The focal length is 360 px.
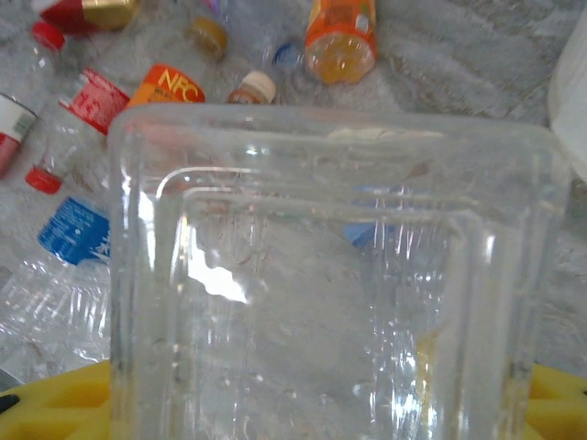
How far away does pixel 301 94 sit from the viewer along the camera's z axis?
13.81 inches

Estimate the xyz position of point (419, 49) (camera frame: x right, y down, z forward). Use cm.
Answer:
(11.7, -16.0, 33.4)

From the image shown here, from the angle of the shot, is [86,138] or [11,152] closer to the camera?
[86,138]

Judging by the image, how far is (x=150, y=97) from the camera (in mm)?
318

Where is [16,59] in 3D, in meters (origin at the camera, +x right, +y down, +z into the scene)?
(-0.376, -0.218, 0.479)

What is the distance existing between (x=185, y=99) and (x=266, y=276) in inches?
11.93

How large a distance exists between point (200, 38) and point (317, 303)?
14.49 inches

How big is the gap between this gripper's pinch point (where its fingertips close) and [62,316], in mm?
341

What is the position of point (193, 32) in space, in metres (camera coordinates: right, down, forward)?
(-0.103, -0.191, 0.361)

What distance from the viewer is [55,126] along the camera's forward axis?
0.352 meters

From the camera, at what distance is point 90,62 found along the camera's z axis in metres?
0.441

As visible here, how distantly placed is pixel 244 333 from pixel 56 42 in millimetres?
508

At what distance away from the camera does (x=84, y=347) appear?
32.7 cm

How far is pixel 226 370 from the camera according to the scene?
6.4 cm

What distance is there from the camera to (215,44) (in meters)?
0.362

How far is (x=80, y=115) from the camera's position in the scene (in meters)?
0.339

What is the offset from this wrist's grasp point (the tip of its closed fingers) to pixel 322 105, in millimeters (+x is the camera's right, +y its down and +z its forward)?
(25, -145, 248)

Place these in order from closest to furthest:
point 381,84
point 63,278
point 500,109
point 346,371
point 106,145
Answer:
1. point 346,371
2. point 500,109
3. point 381,84
4. point 63,278
5. point 106,145

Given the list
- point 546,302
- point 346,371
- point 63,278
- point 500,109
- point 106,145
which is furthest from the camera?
point 106,145

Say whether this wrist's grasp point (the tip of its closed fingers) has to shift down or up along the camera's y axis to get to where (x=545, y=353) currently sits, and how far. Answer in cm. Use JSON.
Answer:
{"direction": "down", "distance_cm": 5.5}

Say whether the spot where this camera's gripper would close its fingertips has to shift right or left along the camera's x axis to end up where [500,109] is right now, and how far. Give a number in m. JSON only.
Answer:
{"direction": "right", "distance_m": 0.172}

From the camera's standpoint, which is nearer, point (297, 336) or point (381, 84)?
point (297, 336)

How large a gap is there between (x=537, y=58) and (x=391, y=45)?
125mm

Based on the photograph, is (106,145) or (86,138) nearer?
(86,138)

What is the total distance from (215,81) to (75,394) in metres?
0.366

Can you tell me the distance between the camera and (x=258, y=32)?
1.274 feet

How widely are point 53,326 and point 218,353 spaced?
363 mm
